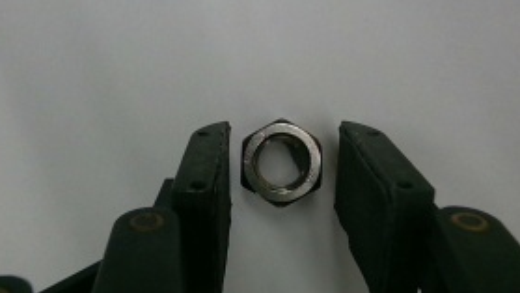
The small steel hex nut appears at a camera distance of 4.3 inches.
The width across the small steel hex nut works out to 0.9 inches.
